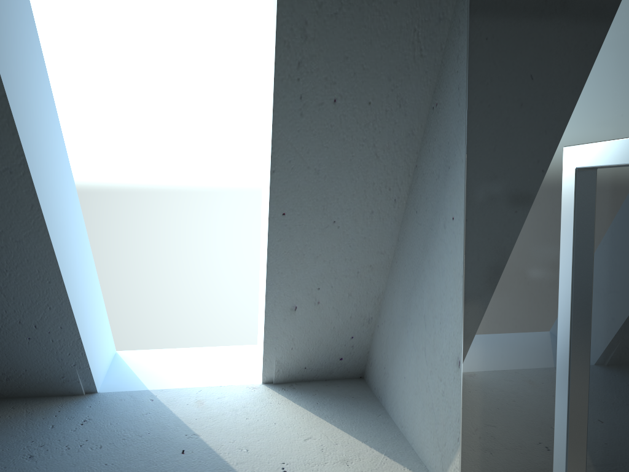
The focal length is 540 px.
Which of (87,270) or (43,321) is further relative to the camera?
(87,270)

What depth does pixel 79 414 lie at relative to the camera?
1.99 m

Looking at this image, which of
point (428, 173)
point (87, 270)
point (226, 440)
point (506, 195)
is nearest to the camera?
point (506, 195)

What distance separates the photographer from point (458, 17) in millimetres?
1325

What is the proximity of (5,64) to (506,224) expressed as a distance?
1250 mm

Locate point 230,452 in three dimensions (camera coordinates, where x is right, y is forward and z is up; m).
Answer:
(-0.26, 1.69, -0.67)

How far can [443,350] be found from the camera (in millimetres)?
1456

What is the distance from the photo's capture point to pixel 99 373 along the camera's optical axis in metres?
2.24

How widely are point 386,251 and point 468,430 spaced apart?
2.36 feet

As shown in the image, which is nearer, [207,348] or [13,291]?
[13,291]

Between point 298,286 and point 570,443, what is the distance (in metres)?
1.30

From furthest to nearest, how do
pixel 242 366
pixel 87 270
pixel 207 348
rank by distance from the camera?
pixel 207 348 → pixel 242 366 → pixel 87 270

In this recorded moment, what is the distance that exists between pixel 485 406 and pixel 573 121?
66 centimetres

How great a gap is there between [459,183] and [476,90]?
0.73 feet

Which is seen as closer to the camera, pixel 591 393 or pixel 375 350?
pixel 591 393

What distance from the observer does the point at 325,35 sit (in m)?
1.36

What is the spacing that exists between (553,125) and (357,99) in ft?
2.11

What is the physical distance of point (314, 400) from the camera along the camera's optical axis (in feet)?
6.94

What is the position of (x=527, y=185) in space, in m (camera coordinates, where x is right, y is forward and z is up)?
(0.40, 1.03, 0.10)

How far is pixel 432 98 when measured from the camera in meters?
1.51

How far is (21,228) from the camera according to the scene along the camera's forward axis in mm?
1629

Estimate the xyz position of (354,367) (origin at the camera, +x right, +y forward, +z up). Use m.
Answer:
(0.17, 2.31, -0.56)

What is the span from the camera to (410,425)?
68.4 inches
